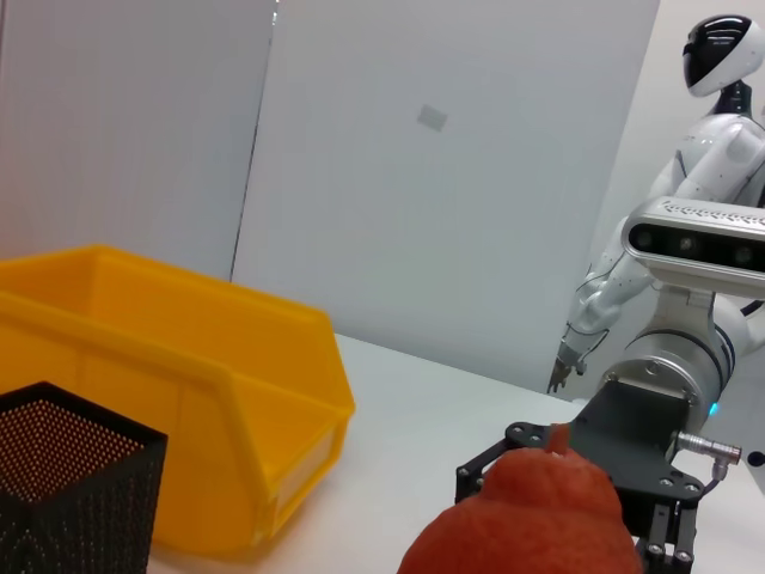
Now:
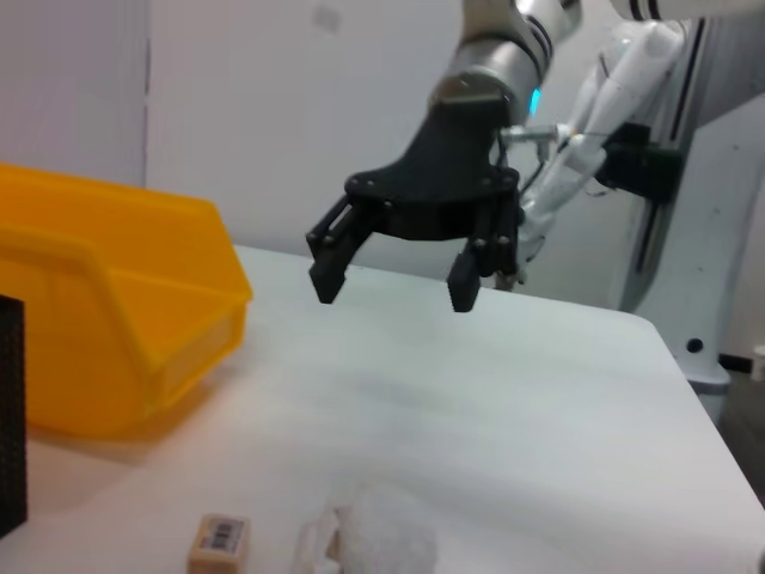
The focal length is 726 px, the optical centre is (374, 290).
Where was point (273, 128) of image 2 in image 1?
[367, 216]
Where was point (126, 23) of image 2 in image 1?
[241, 107]
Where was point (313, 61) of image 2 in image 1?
[415, 157]
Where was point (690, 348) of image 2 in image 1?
[750, 458]
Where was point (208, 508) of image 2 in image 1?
out of view
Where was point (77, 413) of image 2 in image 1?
[183, 529]
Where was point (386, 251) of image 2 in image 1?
[467, 348]
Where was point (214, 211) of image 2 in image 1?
[328, 321]
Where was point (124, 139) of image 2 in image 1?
[224, 215]
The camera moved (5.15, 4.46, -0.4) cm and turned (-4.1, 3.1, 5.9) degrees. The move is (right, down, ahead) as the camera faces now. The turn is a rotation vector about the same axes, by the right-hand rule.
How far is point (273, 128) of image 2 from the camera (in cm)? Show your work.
Match in image 1: (367, 216)
Lens distortion: small
Without the rotation = (367, 216) rotated by (4.1, -3.1, -5.9) degrees = (317, 166)
Parallax in x = 317 - 273 = 44 px
Pixels from centre = 317 - 374 = -57 px
Depth = (focal length * move right - pixels from centre * move ahead) / parallax = (726 * 5.15 - (-57) * (-0.4)) / 44 = (3738.9 - 22.8) / 44 = 3716.1 / 44 = 84.5 cm
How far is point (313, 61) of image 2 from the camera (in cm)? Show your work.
Match in image 1: (415, 157)
Lens distortion: small
Without the rotation = (415, 157) rotated by (4.1, -3.1, -5.9) degrees = (359, 101)
Parallax in x = 359 - 313 = 46 px
Pixels from centre = 359 - 374 = -15 px
Depth = (focal length * move right - pixels from centre * move ahead) / parallax = (726 * 5.15 - (-15) * (-0.4)) / 46 = (3738.9 - 6) / 46 = 3732.9 / 46 = 81.2 cm
